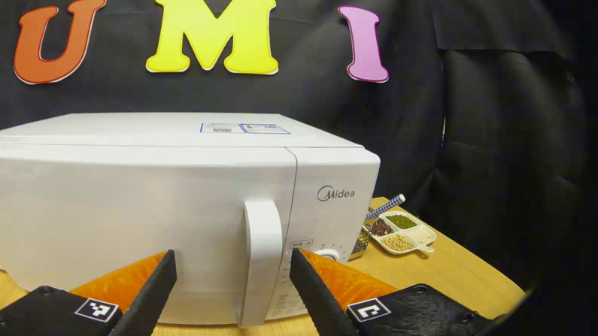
Is pixel (210,224) more remote from the camera than pixel (293,95)? (yes/no)
No

What's the distance from my viewpoint to pixel (393,188)?
About 32.2 inches.

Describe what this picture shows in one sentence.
A gripper with black and orange fingers is in front of a white appliance on a wooden table, with a divided dish of small foods to the right and colorful letters on a black backdrop.

Depth to the white microwave oven located at (151,206), please.
About 4.9 inches.

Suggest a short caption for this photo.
Robot gripper at a microwave door

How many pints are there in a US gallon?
Eight pints

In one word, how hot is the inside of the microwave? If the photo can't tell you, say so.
Unknown

